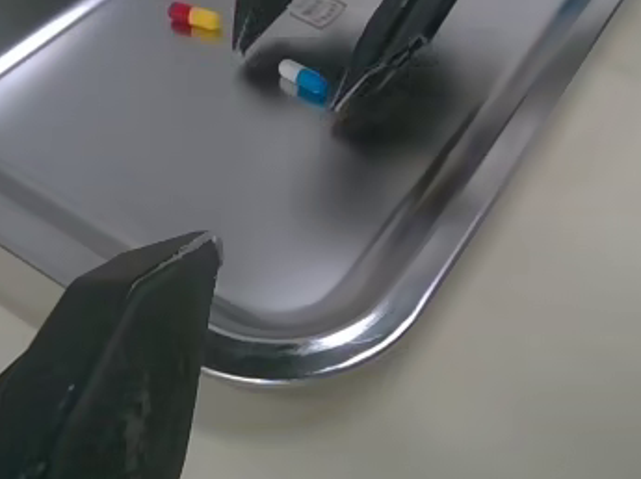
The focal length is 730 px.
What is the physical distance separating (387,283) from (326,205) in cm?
4.3

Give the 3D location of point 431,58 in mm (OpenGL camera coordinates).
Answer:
(44, 71, -282)

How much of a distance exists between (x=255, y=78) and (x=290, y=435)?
0.137 metres

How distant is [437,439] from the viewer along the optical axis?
7.81 inches

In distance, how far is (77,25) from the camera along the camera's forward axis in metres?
0.295

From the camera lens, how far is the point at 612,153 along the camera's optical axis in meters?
0.256

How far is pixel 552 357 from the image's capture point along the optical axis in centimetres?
21.2

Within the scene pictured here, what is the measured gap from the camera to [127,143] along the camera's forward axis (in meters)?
0.259

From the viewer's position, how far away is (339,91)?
0.259m

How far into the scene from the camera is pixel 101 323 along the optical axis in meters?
0.072

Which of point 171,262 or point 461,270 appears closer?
point 171,262

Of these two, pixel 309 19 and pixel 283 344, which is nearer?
pixel 283 344

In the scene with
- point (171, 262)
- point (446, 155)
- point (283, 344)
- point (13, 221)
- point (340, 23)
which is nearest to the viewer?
point (171, 262)

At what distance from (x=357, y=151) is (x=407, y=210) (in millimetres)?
31

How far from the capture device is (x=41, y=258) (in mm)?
202

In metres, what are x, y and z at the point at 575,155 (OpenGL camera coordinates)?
(0.092, 0.030, -0.255)

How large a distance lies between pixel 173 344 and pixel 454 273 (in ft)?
0.507

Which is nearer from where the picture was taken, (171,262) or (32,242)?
(171,262)

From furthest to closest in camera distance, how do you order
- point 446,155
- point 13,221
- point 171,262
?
point 446,155 > point 13,221 > point 171,262

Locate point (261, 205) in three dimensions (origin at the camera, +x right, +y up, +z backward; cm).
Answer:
(-1.8, 1.1, -24.4)

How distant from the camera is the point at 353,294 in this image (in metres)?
0.222

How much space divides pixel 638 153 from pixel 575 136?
2.4cm

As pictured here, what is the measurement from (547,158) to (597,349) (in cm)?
7.4
